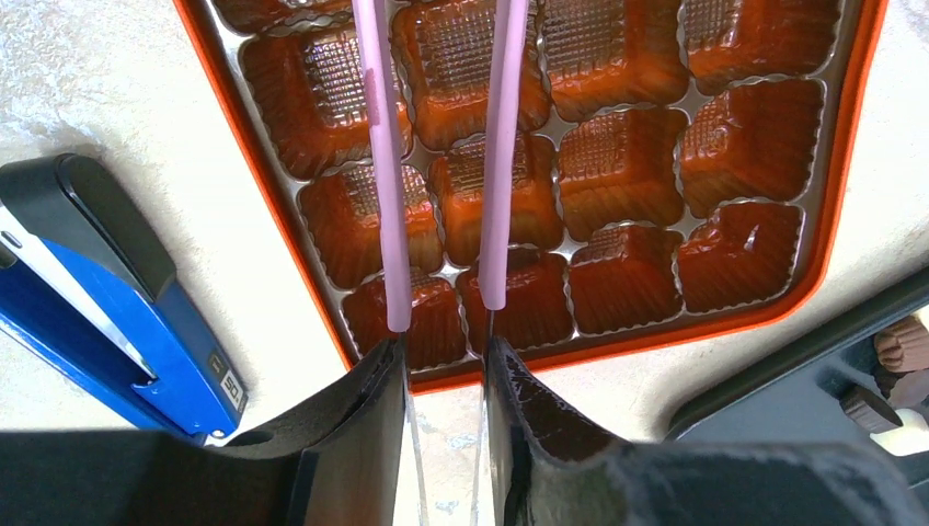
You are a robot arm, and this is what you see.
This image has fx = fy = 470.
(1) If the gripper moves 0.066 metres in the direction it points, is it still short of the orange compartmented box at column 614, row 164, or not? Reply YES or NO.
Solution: YES
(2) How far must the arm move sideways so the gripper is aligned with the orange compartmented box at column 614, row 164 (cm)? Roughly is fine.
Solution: right 7 centimetres
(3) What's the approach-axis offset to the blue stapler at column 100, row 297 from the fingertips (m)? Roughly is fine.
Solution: 0.04 metres
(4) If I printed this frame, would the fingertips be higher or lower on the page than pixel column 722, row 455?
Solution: higher
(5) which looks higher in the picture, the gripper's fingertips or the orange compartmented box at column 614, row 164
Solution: the orange compartmented box at column 614, row 164
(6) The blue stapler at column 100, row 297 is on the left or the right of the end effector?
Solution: left
